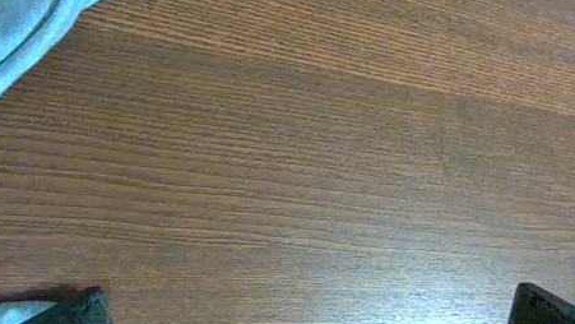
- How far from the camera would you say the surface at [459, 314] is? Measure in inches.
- 10.7 in
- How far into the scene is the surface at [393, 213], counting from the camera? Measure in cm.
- 25.3 cm
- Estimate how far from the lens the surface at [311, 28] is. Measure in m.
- 0.233 m
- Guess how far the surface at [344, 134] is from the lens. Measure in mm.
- 242 mm
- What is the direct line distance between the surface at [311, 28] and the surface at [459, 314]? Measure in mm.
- 209 mm
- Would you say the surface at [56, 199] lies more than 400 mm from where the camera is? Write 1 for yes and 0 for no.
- 0
